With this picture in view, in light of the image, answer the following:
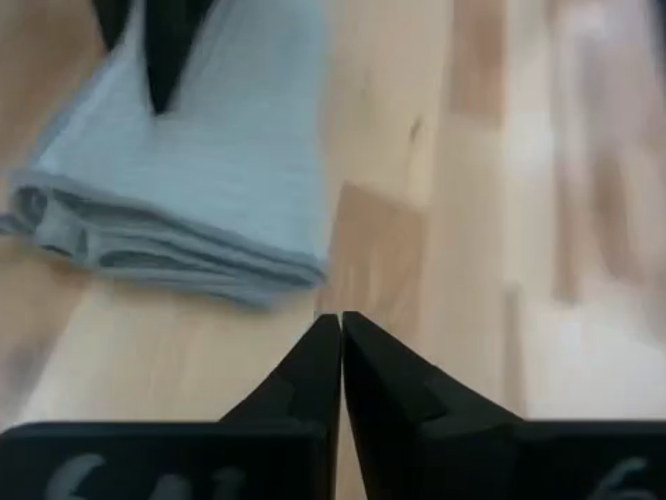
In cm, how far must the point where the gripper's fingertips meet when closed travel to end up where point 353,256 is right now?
9.2

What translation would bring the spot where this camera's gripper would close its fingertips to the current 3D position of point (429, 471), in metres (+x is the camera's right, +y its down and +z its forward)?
(0.011, 0.006, -0.056)

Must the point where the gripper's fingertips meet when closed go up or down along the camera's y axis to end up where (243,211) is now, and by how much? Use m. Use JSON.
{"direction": "up", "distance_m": 0.036}

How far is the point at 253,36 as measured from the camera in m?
0.23

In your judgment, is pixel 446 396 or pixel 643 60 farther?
pixel 643 60

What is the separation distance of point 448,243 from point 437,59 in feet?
0.41

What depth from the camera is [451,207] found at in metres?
0.23

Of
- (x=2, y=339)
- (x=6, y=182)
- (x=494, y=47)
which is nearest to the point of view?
(x=2, y=339)

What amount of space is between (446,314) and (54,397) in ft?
0.51

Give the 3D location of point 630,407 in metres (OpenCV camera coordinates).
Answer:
(0.137, 0.073, 0.217)

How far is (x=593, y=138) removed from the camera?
11.67 inches

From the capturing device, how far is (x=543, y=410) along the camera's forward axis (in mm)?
200

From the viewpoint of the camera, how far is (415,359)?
0.08 m

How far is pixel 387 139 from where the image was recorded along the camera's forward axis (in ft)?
0.78

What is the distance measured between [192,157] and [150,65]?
38mm

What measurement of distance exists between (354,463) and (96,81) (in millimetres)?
174

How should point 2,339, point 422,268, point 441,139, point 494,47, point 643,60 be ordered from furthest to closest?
point 643,60 > point 494,47 > point 441,139 > point 422,268 > point 2,339

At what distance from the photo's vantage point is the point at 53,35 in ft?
0.64

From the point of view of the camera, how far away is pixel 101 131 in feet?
0.54

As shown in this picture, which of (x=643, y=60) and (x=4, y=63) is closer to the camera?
(x=4, y=63)

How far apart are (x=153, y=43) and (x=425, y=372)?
0.523 feet

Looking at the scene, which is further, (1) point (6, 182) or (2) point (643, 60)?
(2) point (643, 60)

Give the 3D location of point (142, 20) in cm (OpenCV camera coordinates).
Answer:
(-7.0, -8.5, 16.0)

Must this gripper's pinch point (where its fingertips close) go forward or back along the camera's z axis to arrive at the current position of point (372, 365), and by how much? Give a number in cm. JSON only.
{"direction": "back", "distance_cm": 3.3}

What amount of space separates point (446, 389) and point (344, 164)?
164mm

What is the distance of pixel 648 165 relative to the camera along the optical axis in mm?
304

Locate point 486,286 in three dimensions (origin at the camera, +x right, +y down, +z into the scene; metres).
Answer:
(0.072, 0.017, 0.218)
